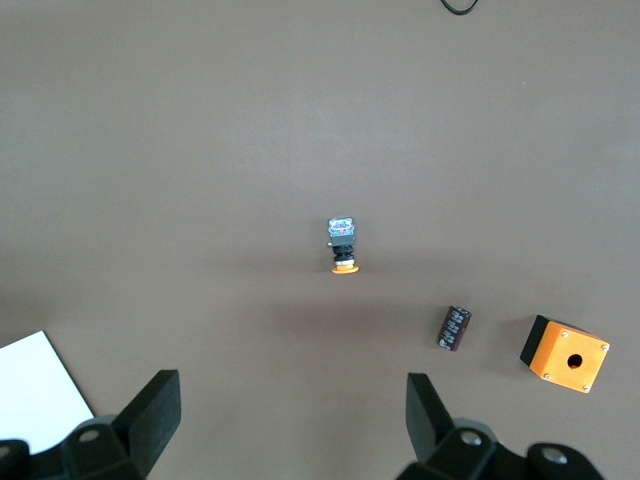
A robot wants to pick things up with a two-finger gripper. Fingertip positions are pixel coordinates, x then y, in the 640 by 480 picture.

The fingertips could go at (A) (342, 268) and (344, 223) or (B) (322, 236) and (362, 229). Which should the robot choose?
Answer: B

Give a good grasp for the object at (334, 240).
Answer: [[325, 246], [360, 242]]

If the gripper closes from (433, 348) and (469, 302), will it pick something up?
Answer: Yes

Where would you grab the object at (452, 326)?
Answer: [[444, 351], [459, 300]]

